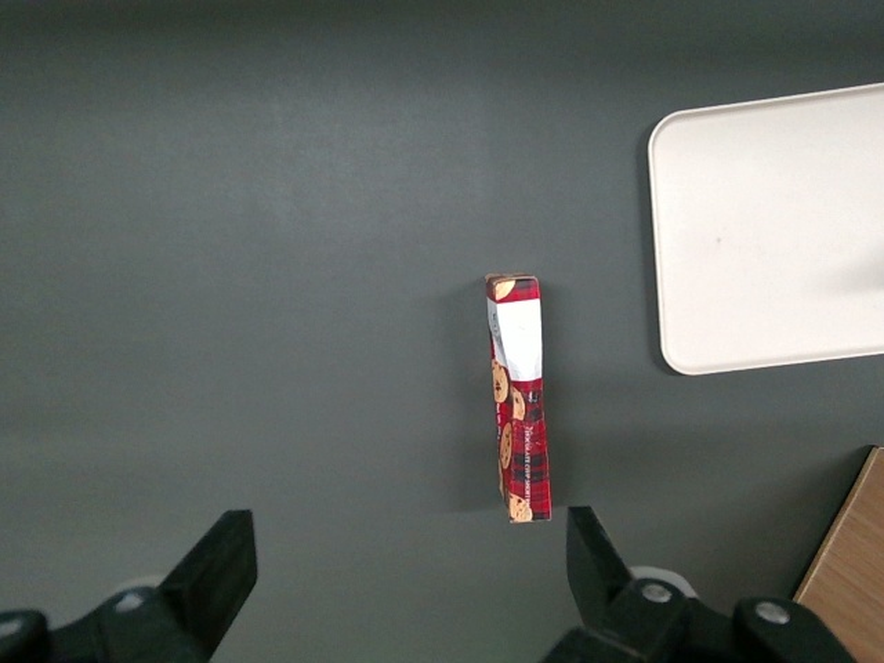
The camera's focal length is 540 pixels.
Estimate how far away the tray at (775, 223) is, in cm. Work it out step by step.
True size ≈ 27.0 cm
Edges: (764, 99), (781, 365)
Size in the image = √((781 − 764)² + (365 − 99)²) = 267 px
Depth = focal length × true size ÷ size in the image = 540 × 27.0 ÷ 267 = 54.6 cm
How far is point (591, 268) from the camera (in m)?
0.557
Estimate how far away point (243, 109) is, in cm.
54.4
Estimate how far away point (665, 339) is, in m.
0.562
